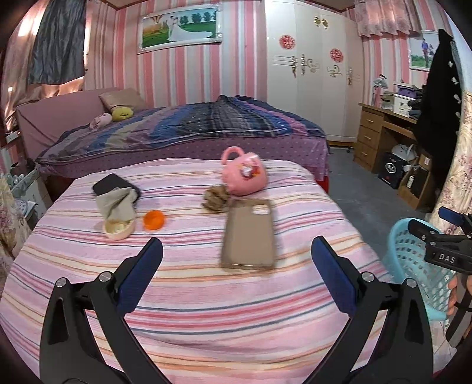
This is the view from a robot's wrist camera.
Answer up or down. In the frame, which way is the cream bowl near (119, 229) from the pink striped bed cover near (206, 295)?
Up.
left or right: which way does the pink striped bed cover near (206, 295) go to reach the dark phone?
Left.
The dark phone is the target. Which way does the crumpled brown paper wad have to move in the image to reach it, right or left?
Left.
